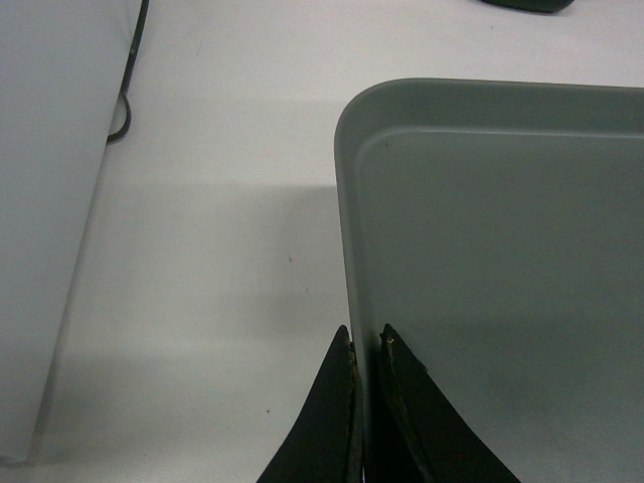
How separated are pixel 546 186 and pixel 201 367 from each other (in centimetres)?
15.0

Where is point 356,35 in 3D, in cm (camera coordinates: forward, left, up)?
(33.1, -2.2, 17.6)

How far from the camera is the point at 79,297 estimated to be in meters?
0.18

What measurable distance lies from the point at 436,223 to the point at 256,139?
0.505ft

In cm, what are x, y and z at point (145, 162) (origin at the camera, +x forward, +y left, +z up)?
(23.1, 10.5, 5.0)

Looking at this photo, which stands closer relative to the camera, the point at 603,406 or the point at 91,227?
the point at 603,406

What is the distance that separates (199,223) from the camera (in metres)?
0.21

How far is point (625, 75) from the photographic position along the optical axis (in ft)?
1.06

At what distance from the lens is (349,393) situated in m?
0.07

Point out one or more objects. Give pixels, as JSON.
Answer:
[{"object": "black cable", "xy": [124, 89]}]

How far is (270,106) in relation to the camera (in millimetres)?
269

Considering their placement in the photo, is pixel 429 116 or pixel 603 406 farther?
pixel 429 116

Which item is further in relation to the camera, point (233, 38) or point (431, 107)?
point (233, 38)

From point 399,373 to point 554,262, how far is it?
0.07m

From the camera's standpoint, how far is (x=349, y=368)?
8.1 centimetres

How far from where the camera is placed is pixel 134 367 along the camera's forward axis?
16.3 centimetres

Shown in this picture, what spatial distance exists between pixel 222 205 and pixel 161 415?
107mm

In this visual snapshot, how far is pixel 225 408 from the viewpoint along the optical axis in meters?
0.16
